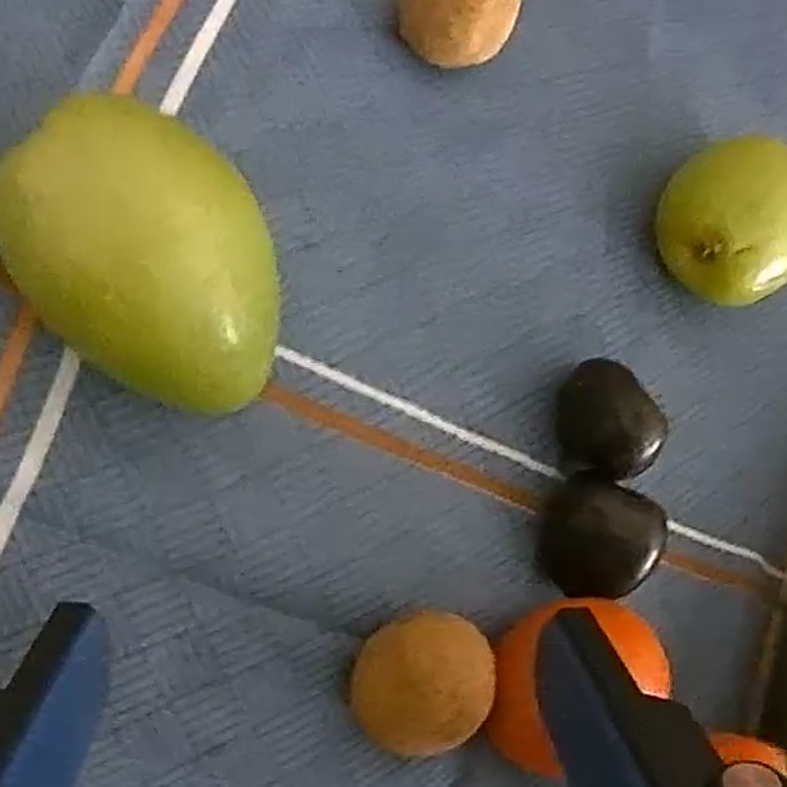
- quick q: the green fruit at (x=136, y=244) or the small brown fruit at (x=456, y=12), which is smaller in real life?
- The small brown fruit.
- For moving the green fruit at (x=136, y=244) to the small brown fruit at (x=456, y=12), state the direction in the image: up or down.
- Up.
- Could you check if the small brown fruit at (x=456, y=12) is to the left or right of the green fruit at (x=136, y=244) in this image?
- Right.
